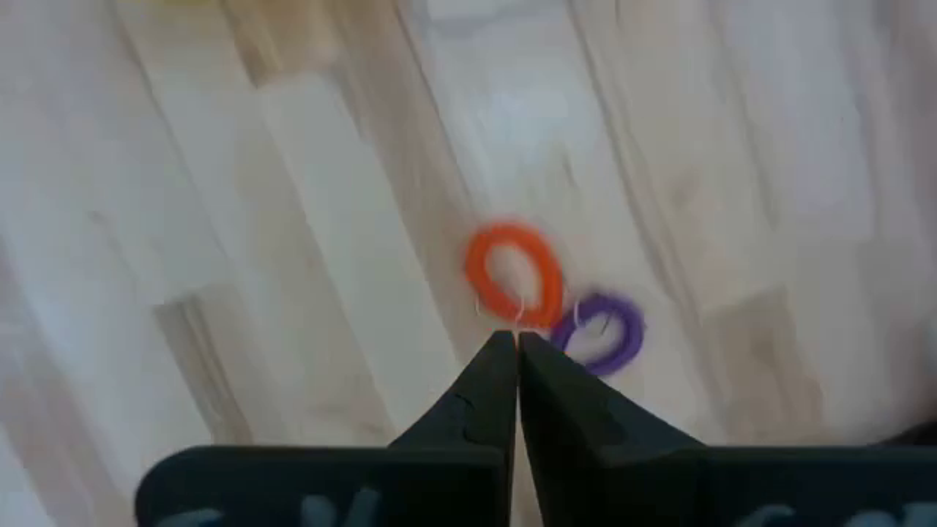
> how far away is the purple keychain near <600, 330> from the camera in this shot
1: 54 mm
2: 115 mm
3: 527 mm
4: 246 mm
4
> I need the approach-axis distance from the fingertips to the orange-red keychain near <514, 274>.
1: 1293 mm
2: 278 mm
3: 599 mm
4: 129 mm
4
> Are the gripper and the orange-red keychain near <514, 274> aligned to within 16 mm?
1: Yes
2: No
2
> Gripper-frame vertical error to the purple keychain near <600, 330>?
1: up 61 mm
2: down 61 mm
2
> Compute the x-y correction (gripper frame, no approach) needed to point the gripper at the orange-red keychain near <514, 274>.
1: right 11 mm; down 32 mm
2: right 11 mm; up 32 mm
1
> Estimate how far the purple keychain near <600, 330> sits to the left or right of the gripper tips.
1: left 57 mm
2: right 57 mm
2
